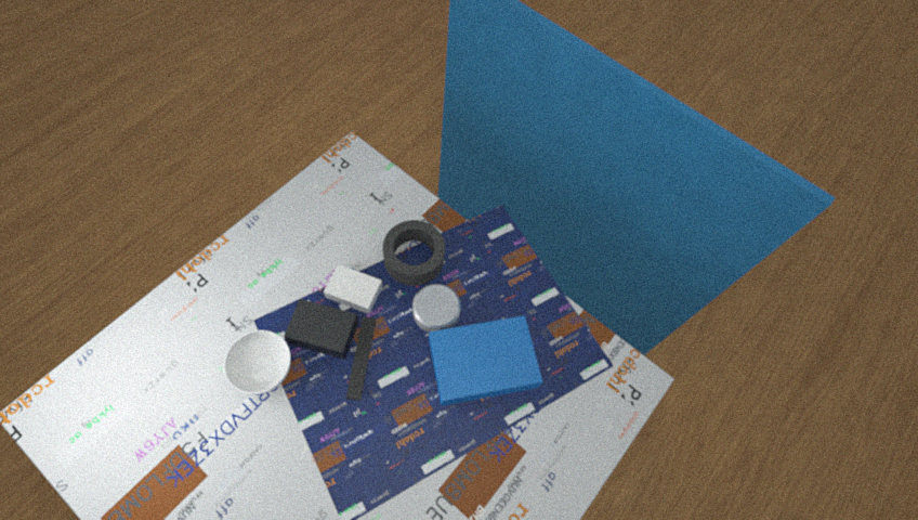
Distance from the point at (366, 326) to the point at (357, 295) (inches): 2
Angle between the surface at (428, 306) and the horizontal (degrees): 0
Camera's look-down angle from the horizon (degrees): 63
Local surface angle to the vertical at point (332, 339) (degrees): 90
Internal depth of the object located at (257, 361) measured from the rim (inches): 2
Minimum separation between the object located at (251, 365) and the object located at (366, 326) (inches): 4
